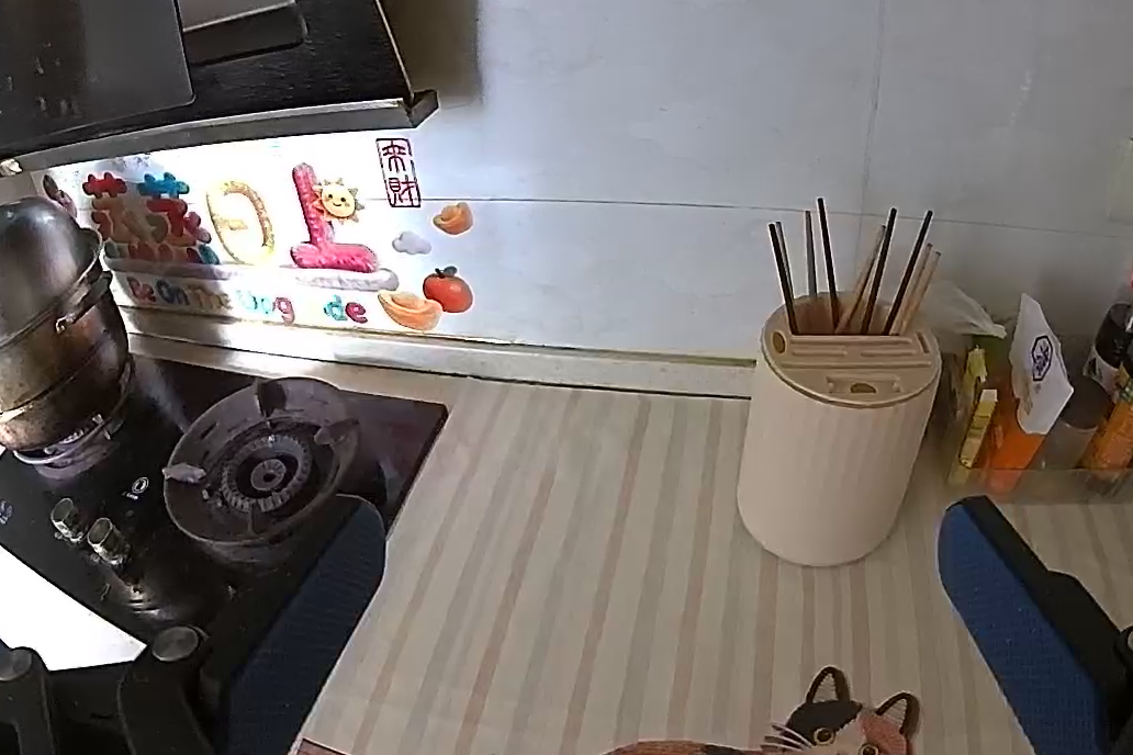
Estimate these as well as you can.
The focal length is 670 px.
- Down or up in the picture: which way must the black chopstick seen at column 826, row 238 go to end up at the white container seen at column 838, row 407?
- Down
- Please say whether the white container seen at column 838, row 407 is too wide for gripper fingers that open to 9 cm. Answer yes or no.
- Yes
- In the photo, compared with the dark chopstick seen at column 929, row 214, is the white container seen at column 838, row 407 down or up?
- Down
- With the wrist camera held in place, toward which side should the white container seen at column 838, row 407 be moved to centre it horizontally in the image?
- Left
